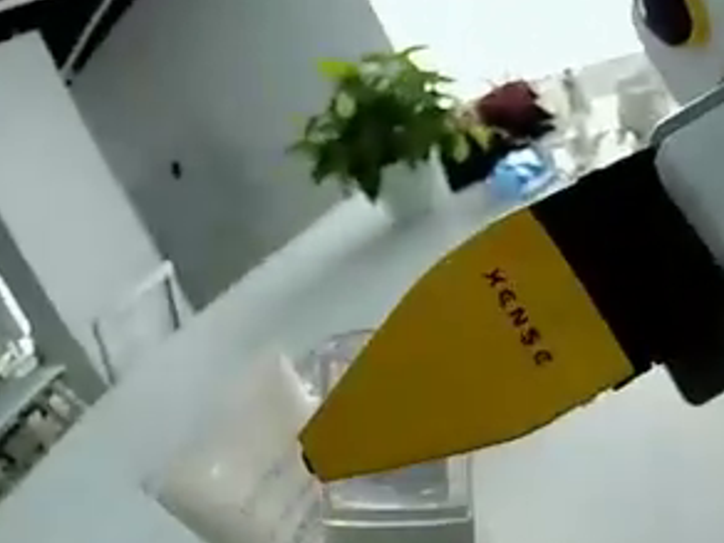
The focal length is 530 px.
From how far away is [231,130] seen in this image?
2.790 meters

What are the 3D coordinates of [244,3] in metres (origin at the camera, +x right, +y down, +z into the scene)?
(-0.599, -1.422, 2.437)

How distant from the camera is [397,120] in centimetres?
95.6

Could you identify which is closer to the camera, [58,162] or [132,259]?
[58,162]

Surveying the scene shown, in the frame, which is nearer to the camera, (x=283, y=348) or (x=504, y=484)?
(x=504, y=484)

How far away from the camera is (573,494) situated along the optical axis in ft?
0.881

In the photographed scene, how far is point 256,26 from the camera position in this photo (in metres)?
2.474

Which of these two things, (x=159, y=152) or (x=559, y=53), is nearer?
(x=559, y=53)

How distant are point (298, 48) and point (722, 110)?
8.749 ft

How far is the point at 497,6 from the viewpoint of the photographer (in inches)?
79.46

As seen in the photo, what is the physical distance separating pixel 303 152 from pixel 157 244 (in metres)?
2.609

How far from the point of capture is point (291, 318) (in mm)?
841

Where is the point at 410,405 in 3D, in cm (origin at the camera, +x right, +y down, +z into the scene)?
(0.7, 1.8, 6.8)

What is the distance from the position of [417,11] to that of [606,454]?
7.573 feet

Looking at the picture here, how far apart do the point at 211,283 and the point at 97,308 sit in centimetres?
93.0

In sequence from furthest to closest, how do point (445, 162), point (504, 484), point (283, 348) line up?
point (445, 162) > point (283, 348) > point (504, 484)

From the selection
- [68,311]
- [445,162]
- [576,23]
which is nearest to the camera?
[445,162]

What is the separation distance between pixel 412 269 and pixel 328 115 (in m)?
0.410

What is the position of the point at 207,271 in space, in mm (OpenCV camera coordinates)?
(-995, -27, 3309)

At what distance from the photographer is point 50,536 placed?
1.793 ft

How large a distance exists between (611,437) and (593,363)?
283mm

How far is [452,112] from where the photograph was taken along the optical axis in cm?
99.2

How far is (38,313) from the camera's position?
2.430 meters
